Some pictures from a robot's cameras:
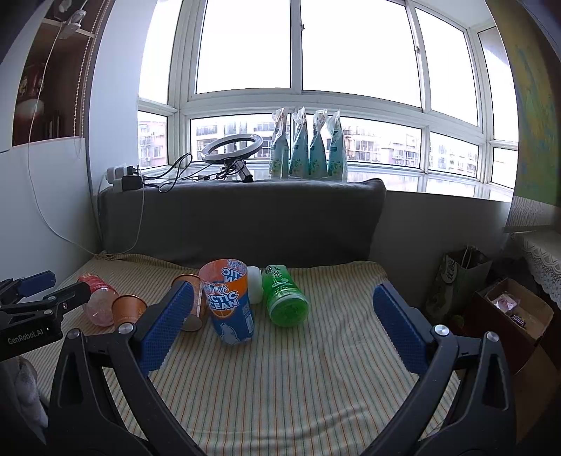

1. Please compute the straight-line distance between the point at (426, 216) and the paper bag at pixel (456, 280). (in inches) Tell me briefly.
I'd say 9.1 inches.
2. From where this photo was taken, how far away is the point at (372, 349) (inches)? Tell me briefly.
Depth: 10.5 inches.
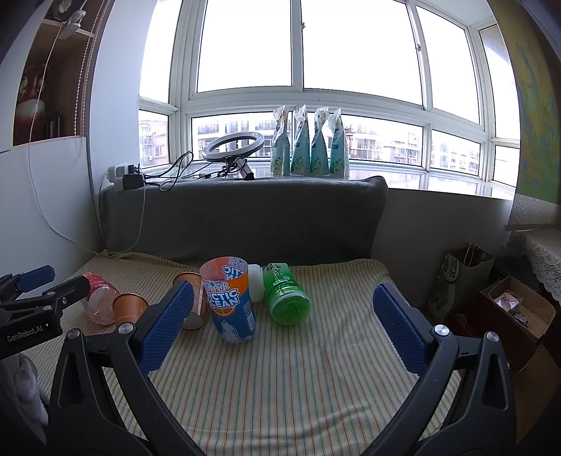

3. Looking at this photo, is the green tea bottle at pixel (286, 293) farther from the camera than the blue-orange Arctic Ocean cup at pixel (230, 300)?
yes
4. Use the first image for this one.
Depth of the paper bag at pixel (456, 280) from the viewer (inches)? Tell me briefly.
Roughly 19.0 inches from the viewpoint.
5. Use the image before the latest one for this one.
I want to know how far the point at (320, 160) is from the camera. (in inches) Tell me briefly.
Its depth is about 26.1 inches.
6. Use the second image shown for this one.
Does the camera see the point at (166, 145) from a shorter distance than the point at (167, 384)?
no
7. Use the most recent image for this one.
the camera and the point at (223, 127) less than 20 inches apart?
no
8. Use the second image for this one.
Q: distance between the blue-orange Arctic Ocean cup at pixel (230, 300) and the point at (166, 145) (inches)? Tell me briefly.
Roughly 47.2 inches in a straight line.
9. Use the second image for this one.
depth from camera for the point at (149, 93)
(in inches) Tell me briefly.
Approximately 32.5 inches.
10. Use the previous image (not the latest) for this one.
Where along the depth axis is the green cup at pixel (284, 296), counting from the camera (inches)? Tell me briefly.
About 12.5 inches.
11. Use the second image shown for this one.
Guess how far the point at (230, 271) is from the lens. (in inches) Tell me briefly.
Roughly 12.1 inches from the viewpoint.
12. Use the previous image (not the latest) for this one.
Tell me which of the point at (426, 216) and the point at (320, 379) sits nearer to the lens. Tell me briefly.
The closer one is the point at (320, 379).
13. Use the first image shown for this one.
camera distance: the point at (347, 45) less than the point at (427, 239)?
no
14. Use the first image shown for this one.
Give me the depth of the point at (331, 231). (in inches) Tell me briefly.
Estimated at 20.9 inches.
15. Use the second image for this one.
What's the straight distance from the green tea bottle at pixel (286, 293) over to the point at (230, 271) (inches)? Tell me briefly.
Best guess: 3.6 inches.
